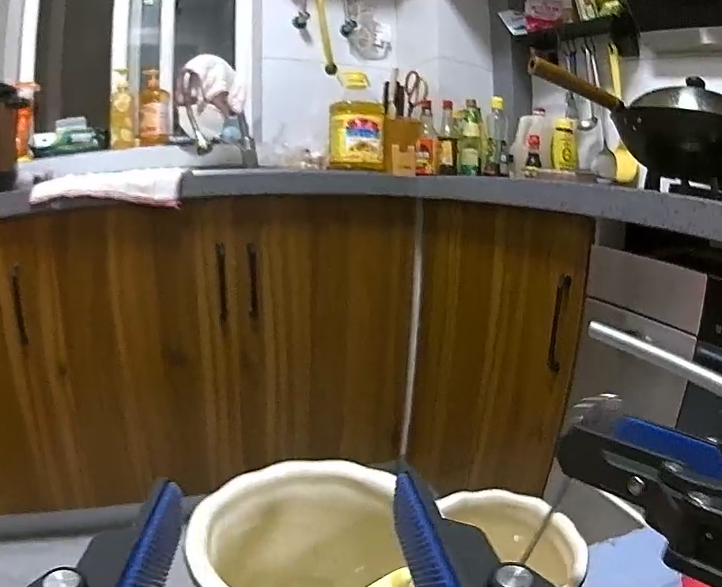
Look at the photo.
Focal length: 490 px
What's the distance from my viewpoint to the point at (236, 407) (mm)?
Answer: Its depth is about 996 millimetres.
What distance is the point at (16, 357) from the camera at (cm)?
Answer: I'd estimate 77.0 centimetres.
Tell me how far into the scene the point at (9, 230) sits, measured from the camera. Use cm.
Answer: Roughly 72.6 centimetres.
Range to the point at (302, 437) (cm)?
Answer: Around 108.2 centimetres.
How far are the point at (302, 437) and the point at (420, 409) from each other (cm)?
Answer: It comes to 28.8 centimetres.
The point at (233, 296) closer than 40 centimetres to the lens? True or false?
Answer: false
